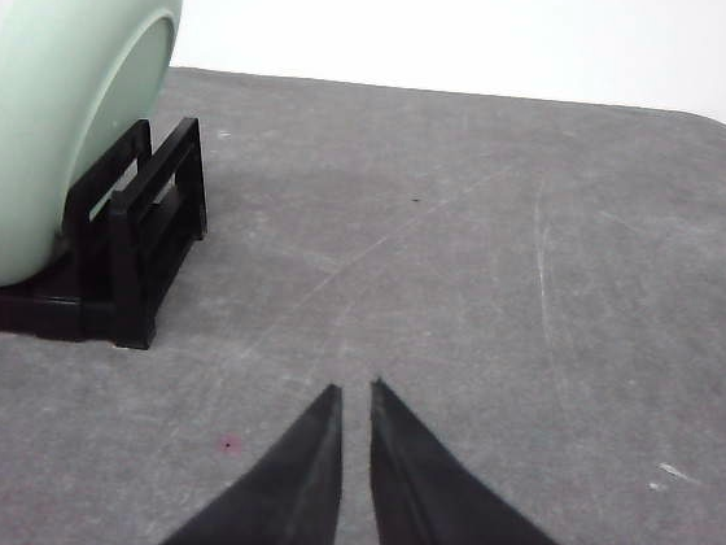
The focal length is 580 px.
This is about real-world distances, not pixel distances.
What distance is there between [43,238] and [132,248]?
36 millimetres

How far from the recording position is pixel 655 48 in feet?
2.203

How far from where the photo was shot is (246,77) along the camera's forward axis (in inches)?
26.87

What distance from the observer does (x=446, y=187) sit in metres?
0.483

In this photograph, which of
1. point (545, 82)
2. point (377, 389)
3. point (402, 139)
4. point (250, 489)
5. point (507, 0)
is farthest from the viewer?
point (545, 82)

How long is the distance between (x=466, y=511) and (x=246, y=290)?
0.920 ft

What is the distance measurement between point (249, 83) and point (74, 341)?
1.464 feet

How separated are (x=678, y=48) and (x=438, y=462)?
0.734 meters

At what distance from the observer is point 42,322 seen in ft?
0.954

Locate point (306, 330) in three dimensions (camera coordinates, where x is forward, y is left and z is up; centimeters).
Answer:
(31.9, 3.1, -3.1)

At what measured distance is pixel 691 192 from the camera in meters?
0.519

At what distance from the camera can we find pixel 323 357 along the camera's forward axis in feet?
0.993

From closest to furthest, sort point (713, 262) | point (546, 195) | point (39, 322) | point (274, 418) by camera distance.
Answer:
point (274, 418)
point (39, 322)
point (713, 262)
point (546, 195)

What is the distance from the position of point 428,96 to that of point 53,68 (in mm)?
528

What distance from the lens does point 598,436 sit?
275mm

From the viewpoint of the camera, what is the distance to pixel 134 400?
26.7 cm

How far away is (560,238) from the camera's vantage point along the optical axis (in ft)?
1.410

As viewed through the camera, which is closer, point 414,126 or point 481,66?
point 414,126

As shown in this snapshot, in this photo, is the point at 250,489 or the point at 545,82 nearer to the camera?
the point at 250,489

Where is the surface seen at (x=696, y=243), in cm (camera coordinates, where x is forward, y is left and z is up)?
(44.0, -24.8, 2.2)

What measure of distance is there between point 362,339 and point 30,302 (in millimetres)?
166

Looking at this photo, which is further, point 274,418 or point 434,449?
point 274,418

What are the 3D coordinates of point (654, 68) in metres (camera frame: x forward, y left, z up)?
(0.684, -0.337, 0.237)
